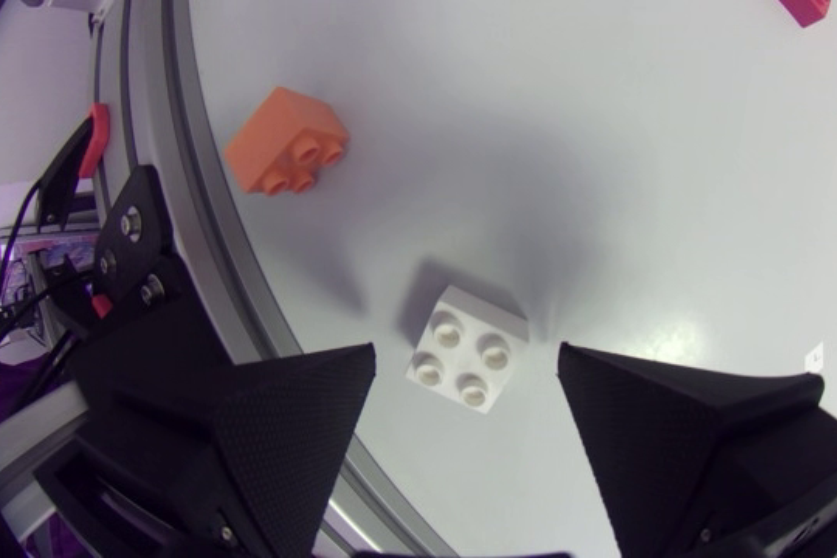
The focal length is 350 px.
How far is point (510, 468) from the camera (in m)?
0.139
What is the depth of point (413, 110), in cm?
11.5
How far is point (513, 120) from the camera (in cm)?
11.1
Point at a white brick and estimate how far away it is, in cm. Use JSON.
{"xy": [465, 349], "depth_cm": 10.9}
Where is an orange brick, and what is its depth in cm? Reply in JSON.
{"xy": [287, 143], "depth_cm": 9.0}
